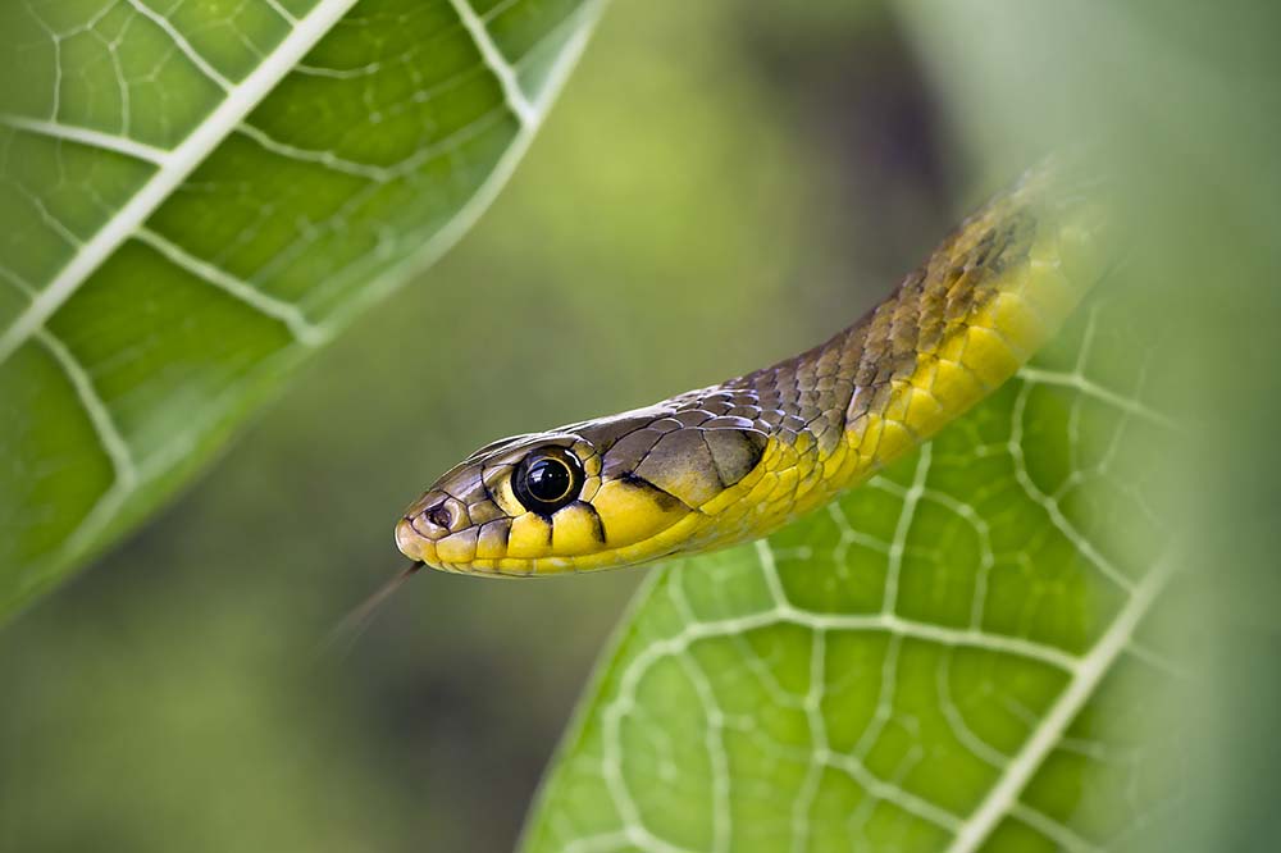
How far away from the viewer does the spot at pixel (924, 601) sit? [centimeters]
13.3 centimeters.
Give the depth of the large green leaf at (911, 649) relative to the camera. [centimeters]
13.5 centimeters.
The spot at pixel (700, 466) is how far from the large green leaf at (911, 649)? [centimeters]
2.4 centimeters.
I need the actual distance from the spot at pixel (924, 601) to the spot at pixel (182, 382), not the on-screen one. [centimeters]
5.5 centimeters.
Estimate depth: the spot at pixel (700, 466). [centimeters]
14.9 centimeters.
